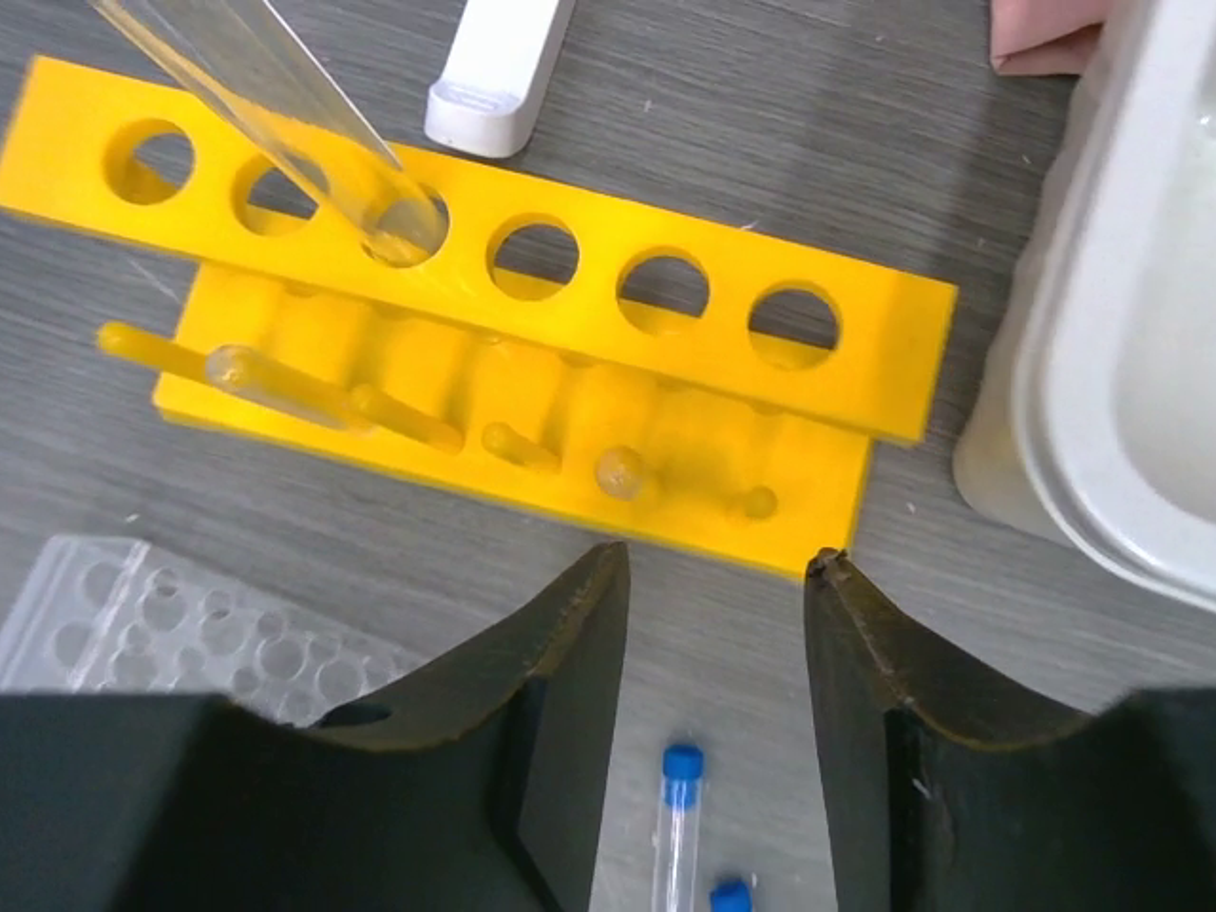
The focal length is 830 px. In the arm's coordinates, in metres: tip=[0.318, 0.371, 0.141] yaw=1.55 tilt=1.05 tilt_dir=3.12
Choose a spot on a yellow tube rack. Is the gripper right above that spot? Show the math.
Yellow tube rack: pixel (650, 422)
Spot straight below the gripper: (714, 585)
Gap right in the image: about -0.021 m
Gap up in the image: about 0.052 m
Image right, in the arm's axes = (cos(yaw), sin(yaw)) = (cos(1.55), sin(1.55)) = (0.021, 1.000)
Image up, in the arm's axes = (-sin(yaw), cos(yaw)) = (-1.000, 0.021)
Move = gap right * image right + gap up * image up = -0.021 * (0.021, 1.000) + 0.052 * (-1.000, 0.021) = (-0.052, -0.020) m
Goal = tip + move = (0.318, 0.371) + (-0.052, -0.020) = (0.266, 0.351) m
Length of the move = sqrt((-0.052)^2 + (-0.020)^2) = 0.056 m
Lined up (within 0.02 m)? 0.056 >= 0.02, so no
